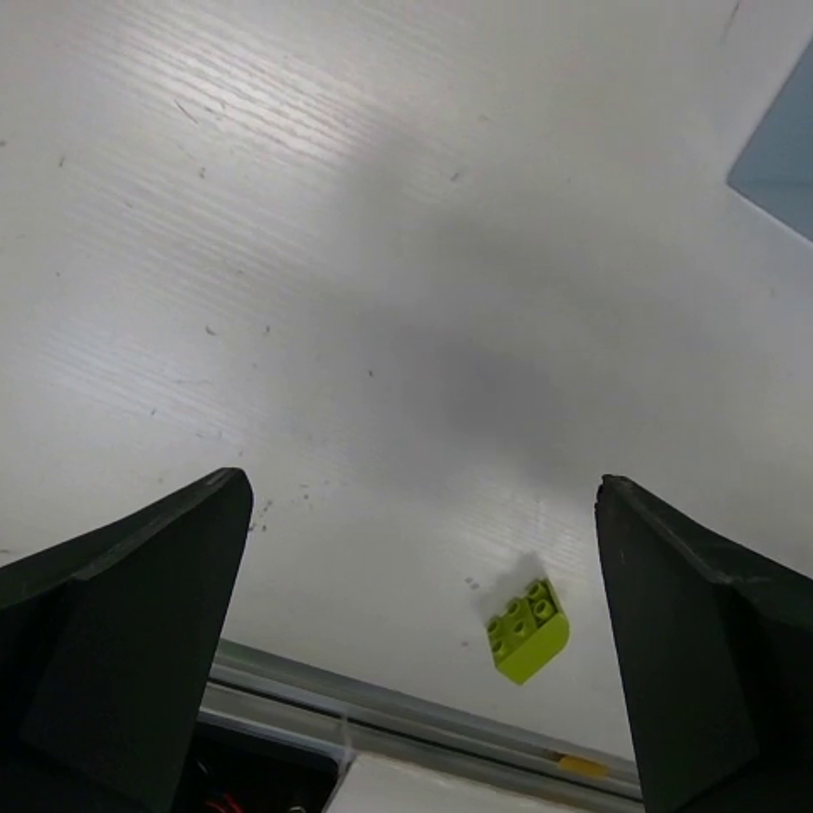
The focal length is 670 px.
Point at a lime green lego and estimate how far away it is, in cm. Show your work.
Position in the image: (530, 634)
Endpoints: (495, 660), (559, 605)
Size in the image = sqrt((559 - 495)^2 + (660 - 605)^2) = 84 px
True size ≈ 4.6 cm
Distance = focal length * true size / size in the image = 670 * 4.6 / 84 = 36.7 cm
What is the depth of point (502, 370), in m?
0.324
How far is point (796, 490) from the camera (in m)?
0.364
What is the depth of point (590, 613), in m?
0.380
